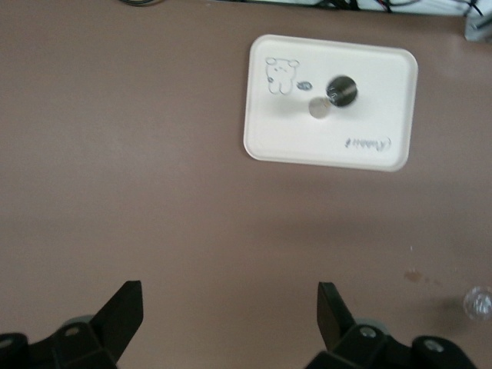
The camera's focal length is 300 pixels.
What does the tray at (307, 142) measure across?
My estimate is 223 millimeters.
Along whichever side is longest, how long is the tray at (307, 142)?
It's about 313 millimeters long.
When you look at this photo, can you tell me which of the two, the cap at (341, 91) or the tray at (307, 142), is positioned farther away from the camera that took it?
The tray, I'd say.
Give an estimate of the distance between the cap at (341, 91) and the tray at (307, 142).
About 135 millimeters.
